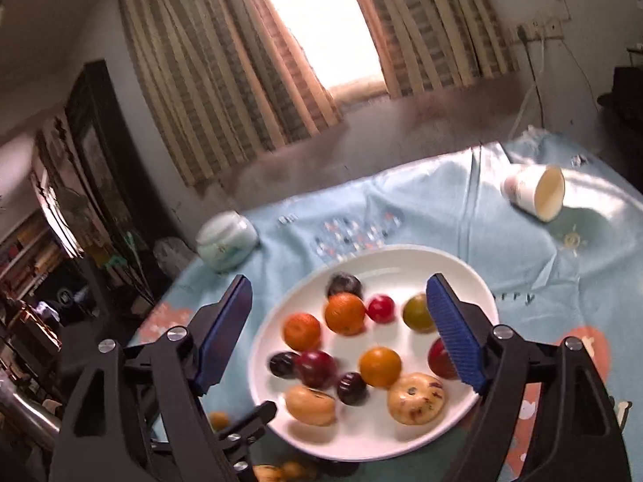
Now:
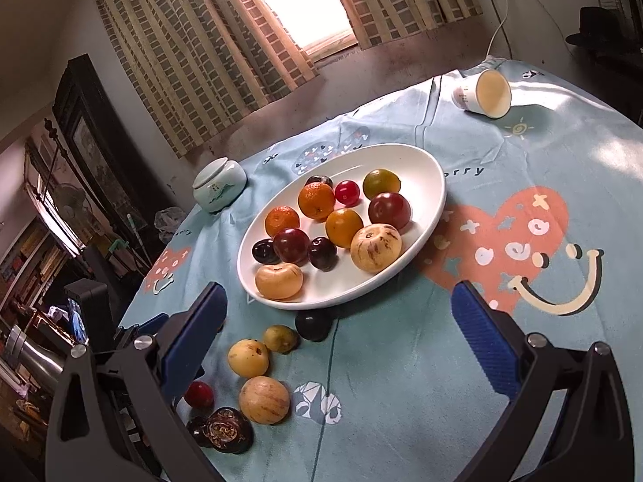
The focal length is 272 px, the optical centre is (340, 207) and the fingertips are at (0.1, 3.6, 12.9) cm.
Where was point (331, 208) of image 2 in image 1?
[360, 325]
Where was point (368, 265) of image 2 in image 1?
[407, 422]
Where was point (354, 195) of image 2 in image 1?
[389, 314]
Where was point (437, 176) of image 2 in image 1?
[486, 305]
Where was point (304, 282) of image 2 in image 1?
[331, 417]
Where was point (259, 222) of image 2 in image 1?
[275, 325]
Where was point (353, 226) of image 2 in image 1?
[391, 370]
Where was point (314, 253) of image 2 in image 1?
[343, 391]
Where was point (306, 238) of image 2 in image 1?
[333, 365]
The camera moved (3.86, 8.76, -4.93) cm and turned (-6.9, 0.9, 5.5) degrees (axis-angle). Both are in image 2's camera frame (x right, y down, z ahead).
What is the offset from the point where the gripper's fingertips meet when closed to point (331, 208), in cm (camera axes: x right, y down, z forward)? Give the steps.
Same point in image 1: (360, 325)
Lens distortion: too large to triangulate
Estimated depth ≈ 32.9 cm
Right of the camera = (x − centre x) × depth ÷ focal length = (331 − 340) × 32.9 ÷ 272 = -1.1 cm
Down from the camera = (y − centre y) × depth ÷ focal length = (208 − 207) × 32.9 ÷ 272 = 0.1 cm
Offset = (right, down, depth) − fingertips = (-1.1, 0.1, 32.9) − (0.1, 3.6, 12.9) = (-1.2, -3.5, 20.0) cm
Is that point where the fingertips would close? no
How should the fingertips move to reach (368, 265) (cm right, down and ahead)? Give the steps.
Same point in image 1: (407, 422)
Lens distortion: too large to triangulate
Estimated depth ≈ 21.8 cm
Right of the camera ≈ 2.2 cm
Down from the camera ≈ 4.8 cm
Offset = (right, down, depth) − fingertips = (2.2, 4.8, 21.8) − (0.1, 3.6, 12.9) = (2.1, 1.2, 8.9) cm
Is that point where the fingertips would close? no
